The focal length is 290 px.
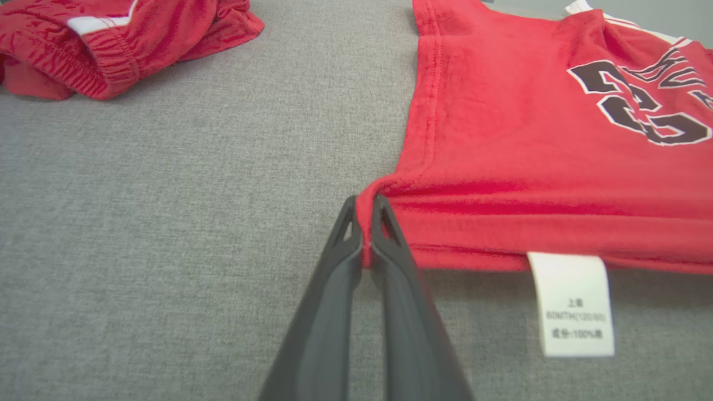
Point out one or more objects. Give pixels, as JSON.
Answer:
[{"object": "care label", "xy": [574, 303]}]

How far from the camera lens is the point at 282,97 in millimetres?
178

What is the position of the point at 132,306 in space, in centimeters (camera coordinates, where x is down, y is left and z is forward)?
(4.2, 8.9, 11.2)

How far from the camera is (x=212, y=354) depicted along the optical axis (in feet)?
0.35

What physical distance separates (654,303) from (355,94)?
0.655 ft

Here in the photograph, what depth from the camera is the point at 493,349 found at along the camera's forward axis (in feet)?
0.39

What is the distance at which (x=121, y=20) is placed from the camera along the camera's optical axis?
5.83 inches

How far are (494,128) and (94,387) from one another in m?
0.22

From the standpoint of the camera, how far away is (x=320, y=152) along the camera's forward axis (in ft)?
0.52

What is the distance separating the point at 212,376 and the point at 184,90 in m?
0.16

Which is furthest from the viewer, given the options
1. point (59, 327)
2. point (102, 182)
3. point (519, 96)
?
point (519, 96)

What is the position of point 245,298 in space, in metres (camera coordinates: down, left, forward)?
(0.040, 0.045, 0.118)

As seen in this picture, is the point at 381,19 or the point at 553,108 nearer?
the point at 553,108

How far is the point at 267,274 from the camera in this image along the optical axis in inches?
4.85

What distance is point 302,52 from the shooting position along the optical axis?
21.1 cm

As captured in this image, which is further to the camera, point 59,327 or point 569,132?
point 569,132

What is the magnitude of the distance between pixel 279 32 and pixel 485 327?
0.25m

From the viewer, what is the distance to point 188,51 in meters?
0.19
